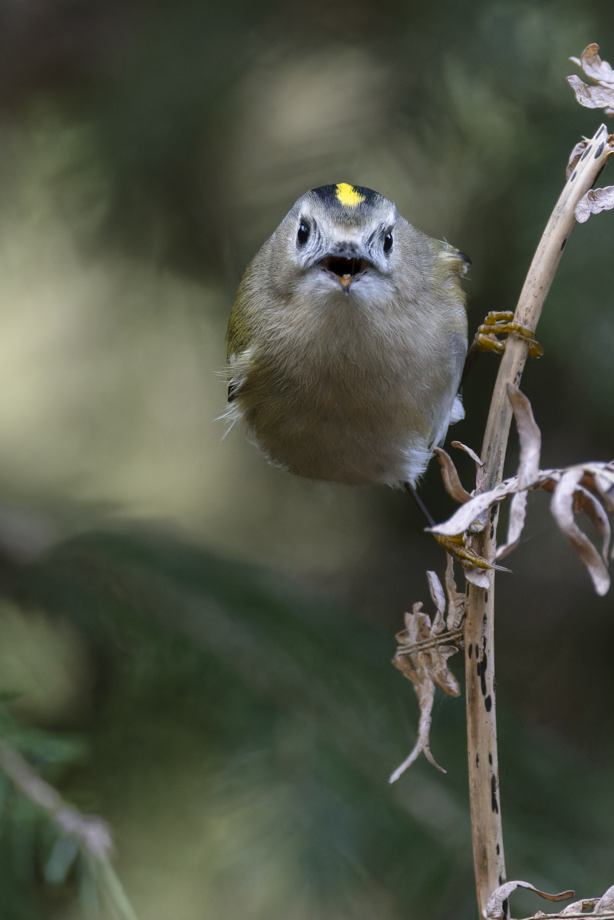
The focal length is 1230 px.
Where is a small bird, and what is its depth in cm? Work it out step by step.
Location: (349, 342)
Edges: (343, 480), (352, 185)
Apparent span = √((352 - 343)² + (480 - 185)²) = 295 px
Real span ≈ 5.2 cm
Depth = focal length × real span / apparent span = 1230 × 5.2 / 295 = 21.7 cm
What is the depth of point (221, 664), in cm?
23.5
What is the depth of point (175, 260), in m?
0.251
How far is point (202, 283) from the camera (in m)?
0.260
